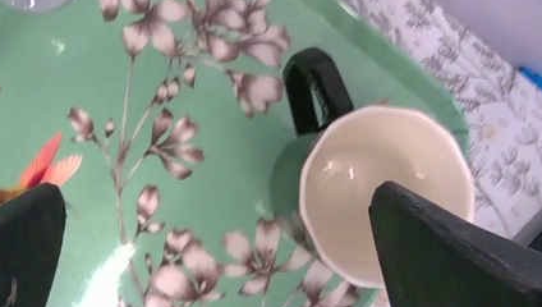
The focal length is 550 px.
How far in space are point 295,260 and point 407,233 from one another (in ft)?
0.81

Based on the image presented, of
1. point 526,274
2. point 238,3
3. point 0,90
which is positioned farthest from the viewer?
point 238,3

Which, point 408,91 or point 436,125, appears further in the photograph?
point 408,91

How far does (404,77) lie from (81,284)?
0.25m

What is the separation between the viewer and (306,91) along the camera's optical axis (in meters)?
0.31

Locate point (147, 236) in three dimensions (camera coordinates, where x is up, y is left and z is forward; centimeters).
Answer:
(-5.2, 7.8, 34.6)

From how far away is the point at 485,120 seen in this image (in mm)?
399

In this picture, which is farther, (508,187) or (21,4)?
(508,187)

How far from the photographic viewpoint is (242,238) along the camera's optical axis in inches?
14.08

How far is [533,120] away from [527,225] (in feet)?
0.24

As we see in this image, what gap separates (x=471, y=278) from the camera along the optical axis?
9.5 centimetres

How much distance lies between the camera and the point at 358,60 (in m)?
0.38

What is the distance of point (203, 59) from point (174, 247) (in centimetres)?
12.2

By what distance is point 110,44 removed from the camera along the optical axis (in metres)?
0.34

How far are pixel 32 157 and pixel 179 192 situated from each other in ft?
0.31

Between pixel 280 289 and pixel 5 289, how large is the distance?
0.27 metres

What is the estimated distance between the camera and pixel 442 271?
106mm

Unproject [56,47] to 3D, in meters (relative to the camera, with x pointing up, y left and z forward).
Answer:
(0.067, 0.136, 0.337)

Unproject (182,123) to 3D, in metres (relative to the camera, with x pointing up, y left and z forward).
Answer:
(0.019, 0.057, 0.351)

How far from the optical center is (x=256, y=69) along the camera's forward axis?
363mm

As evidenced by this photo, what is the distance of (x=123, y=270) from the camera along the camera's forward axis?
34.3cm

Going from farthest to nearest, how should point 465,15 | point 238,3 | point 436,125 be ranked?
point 465,15, point 238,3, point 436,125

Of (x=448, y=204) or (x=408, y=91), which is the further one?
(x=408, y=91)
